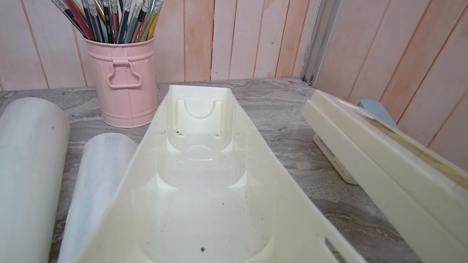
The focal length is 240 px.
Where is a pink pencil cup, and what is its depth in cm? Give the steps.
Location: (123, 63)
Endpoints: (119, 44), (126, 127)
Span in pixels = sqrt((126 - 119)**2 + (127 - 44)**2) = 83 px
Real span ~ 10.9 cm
Distance = focal length * real span / span in pixels = 240 * 10.9 / 83 = 31.5 cm
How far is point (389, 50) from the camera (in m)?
0.464
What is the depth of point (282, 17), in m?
0.556
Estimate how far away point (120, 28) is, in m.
0.283
